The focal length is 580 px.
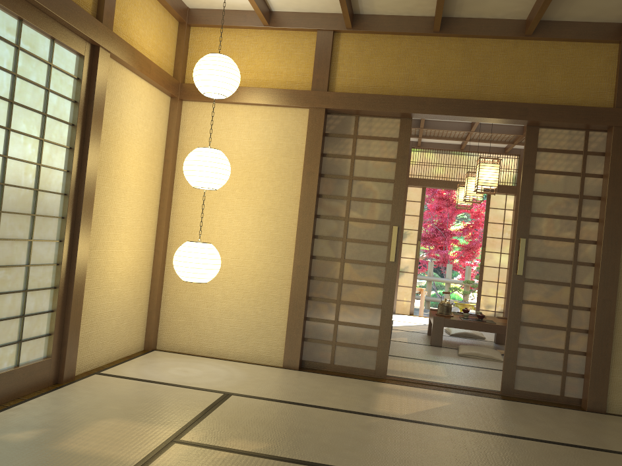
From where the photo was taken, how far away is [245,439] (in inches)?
122

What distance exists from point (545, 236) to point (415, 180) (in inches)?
210

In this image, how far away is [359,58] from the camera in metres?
4.98

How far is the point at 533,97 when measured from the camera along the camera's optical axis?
15.6 ft

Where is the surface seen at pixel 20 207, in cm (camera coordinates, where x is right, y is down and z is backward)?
(-165, -14, -331)

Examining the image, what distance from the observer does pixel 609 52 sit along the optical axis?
467cm

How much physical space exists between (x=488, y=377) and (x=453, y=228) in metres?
11.1

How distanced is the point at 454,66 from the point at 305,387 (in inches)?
113

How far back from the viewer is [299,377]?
464 centimetres

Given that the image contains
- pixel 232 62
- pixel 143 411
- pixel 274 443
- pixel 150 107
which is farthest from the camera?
pixel 150 107

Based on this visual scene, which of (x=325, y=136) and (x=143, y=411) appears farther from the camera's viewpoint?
(x=325, y=136)

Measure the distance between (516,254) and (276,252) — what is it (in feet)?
6.57

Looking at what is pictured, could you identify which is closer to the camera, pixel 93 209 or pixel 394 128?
pixel 93 209

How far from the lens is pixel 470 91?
4.83 metres

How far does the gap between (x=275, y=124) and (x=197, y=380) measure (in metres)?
2.25

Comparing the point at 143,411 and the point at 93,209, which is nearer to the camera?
the point at 143,411

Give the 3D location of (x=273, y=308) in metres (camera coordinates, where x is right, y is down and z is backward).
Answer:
(-0.32, 0.65, -5.03)

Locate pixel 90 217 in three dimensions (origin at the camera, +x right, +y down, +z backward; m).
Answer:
(-1.49, -0.11, -3.92)

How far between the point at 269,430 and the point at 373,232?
221 cm

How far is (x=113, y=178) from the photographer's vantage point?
14.0ft

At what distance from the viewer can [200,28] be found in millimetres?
5211

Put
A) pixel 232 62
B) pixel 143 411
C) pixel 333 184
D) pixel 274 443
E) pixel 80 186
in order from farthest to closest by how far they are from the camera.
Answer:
1. pixel 333 184
2. pixel 232 62
3. pixel 80 186
4. pixel 143 411
5. pixel 274 443

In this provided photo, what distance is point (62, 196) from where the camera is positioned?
3705 mm
